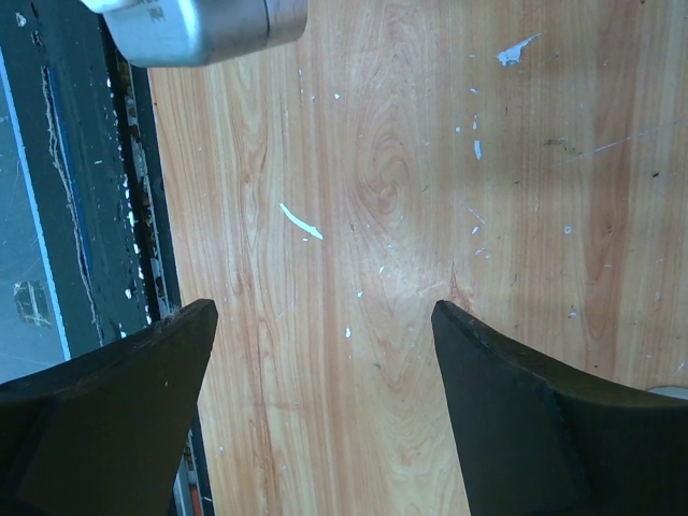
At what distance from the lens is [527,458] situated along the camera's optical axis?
77 millimetres

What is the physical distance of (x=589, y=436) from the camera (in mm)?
58

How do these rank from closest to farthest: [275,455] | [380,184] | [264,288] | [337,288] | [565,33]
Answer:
[565,33], [380,184], [337,288], [264,288], [275,455]

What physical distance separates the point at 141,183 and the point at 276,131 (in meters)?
0.13

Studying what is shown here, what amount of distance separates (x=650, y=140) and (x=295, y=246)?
0.18 meters

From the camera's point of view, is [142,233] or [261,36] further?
[142,233]

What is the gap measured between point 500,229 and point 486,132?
4.6cm

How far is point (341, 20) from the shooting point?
210 mm

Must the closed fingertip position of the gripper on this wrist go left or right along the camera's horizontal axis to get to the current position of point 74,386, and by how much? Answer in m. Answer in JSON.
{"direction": "left", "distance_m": 0.041}

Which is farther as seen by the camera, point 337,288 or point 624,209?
point 337,288

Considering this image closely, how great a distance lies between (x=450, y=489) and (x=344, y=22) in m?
0.27

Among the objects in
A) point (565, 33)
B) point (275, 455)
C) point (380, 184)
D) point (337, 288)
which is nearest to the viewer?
point (565, 33)

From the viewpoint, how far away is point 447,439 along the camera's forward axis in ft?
0.78

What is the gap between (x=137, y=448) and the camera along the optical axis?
9.3 cm

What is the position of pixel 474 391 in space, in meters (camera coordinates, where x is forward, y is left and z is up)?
(0.105, -0.034, -0.035)

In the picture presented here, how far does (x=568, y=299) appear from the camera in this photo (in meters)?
0.19

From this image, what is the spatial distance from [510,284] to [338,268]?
0.09 m

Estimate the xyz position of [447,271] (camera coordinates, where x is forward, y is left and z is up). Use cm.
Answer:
(21.5, -5.5, -0.8)

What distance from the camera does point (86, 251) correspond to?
34.5cm

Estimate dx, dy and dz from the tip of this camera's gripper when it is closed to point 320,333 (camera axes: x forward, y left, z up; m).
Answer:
(0.111, 0.006, -0.029)

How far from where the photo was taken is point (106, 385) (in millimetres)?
81

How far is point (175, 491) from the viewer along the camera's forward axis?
37.5 centimetres

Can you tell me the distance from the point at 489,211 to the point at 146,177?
24.2 cm

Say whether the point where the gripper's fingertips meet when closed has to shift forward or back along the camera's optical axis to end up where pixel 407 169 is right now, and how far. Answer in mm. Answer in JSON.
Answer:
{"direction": "forward", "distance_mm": 64}

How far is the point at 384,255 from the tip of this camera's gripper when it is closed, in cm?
8.8

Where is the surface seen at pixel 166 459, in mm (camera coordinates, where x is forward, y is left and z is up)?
(109, 46, -54)

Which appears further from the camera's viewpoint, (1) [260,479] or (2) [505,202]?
(1) [260,479]
